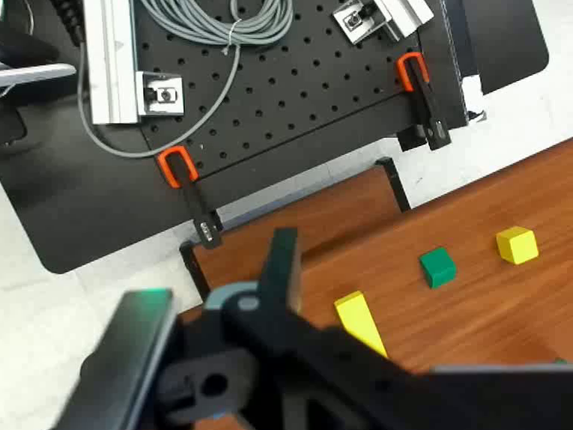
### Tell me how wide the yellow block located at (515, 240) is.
Best guess: 39 millimetres.

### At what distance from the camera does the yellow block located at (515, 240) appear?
It's about 577 millimetres away.

